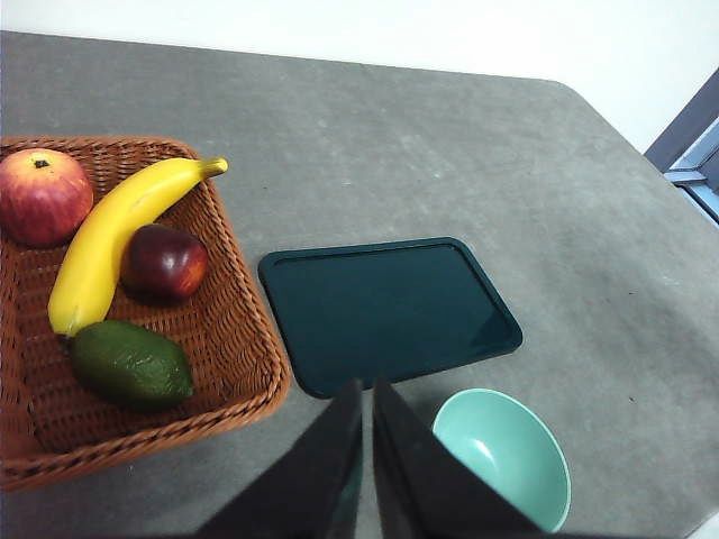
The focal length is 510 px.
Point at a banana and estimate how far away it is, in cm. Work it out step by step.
Location: (83, 291)
Opposite edges: (51, 321), (184, 159)
Size in the image = √((184 - 51)² + (321 - 159)²) = 210 px
True size ≈ 17.0 cm
Distance = focal length × true size / size in the image = 510 × 17.0 / 210 = 41.3 cm
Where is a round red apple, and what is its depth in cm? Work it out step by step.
Location: (46, 190)
Opposite edges: (46, 149), (46, 246)
Size in the image = 246 - 149 = 97 px
True size ≈ 7.6 cm
Distance = focal length × true size / size in the image = 510 × 7.6 / 97 = 40.0 cm
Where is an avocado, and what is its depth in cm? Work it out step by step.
Location: (126, 362)
Opposite edges: (75, 337), (190, 395)
Size in the image = √((190 - 75)² + (395 - 337)²) = 129 px
True size ≈ 8.7 cm
Distance = focal length × true size / size in the image = 510 × 8.7 / 129 = 34.4 cm
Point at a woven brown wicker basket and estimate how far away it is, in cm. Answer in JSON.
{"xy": [61, 432], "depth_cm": 34.7}
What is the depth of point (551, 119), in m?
0.99
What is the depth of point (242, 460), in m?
0.39
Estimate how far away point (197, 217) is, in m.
0.46
